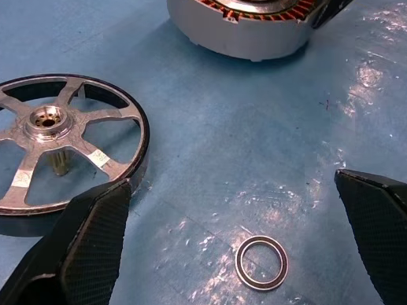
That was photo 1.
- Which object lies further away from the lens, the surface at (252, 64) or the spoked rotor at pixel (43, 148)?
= surface at (252, 64)
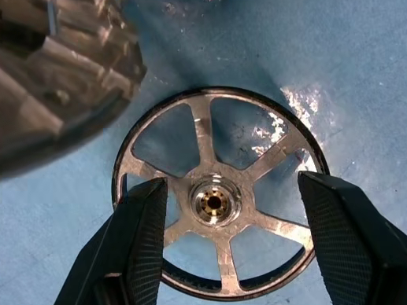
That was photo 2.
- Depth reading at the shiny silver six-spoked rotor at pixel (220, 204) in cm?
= 11.0
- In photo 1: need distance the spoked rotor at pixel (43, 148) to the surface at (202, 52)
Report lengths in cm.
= 11.3
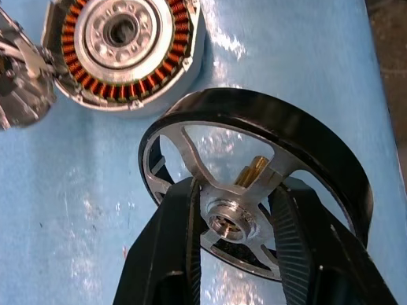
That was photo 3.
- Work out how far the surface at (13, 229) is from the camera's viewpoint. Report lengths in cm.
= 20.8
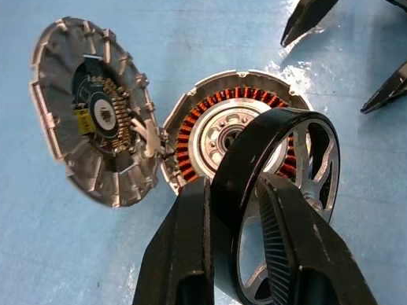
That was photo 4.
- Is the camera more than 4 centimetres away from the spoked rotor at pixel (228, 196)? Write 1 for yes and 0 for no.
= 1
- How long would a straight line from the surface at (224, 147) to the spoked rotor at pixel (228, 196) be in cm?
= 9.5
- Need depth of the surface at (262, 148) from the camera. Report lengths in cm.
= 10.0
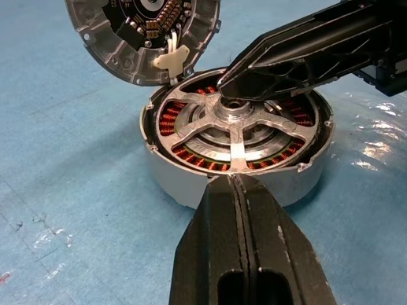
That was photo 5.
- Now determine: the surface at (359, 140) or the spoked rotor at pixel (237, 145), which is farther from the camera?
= surface at (359, 140)
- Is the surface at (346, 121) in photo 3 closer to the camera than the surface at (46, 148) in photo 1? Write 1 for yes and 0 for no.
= 0
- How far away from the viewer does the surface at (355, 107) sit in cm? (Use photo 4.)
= 21.1
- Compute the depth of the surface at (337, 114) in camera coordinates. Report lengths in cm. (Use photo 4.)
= 21.3
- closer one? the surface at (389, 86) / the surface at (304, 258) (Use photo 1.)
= surface at (304, 258)
